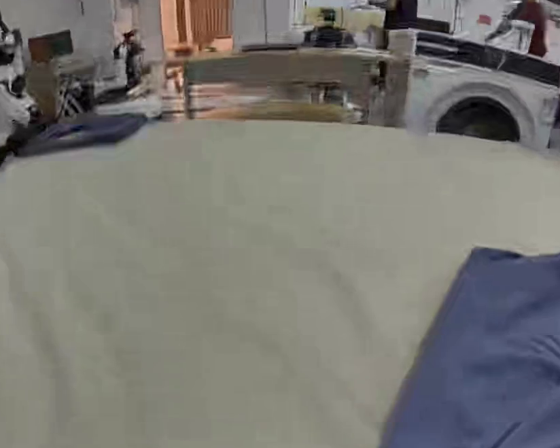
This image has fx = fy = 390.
I need the depth offset of the spot at pixel (412, 319) relative to the spot at pixel (175, 400), please. No need to be exact.

0.07 metres

I need the depth offset of the spot at pixel (139, 13) relative to the spot at pixel (114, 52), please. No need to be exact.

2.25 metres

I need the depth offset of the spot at pixel (421, 93) relative to the spot at pixel (397, 165), please. No need to be exact.

0.63 metres

